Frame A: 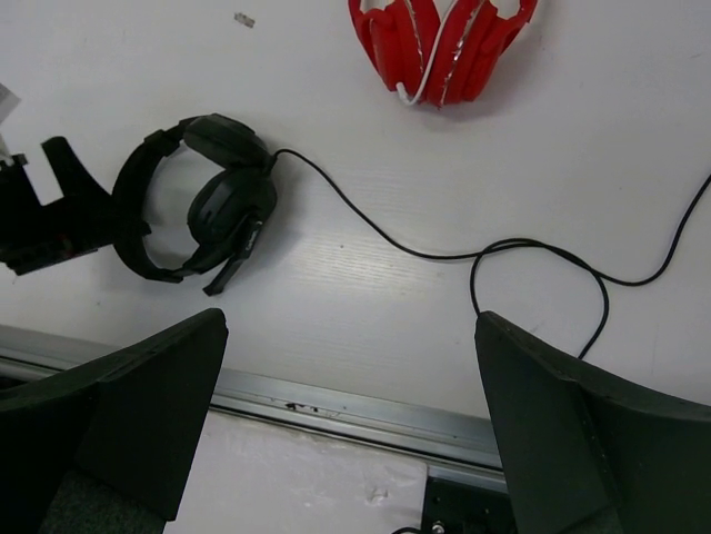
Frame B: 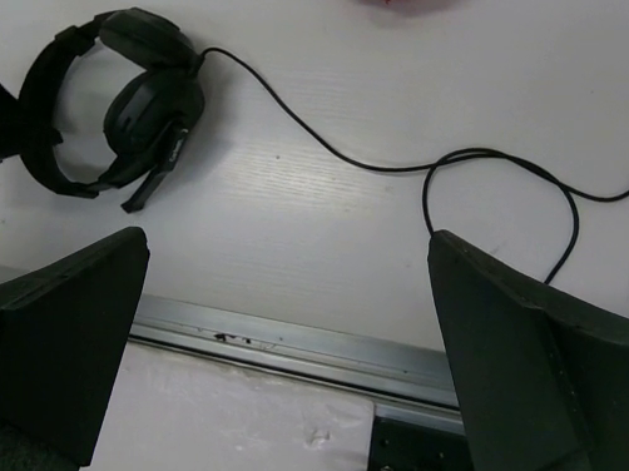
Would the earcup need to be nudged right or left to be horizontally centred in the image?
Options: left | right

right

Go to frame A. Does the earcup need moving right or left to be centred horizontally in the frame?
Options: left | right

right

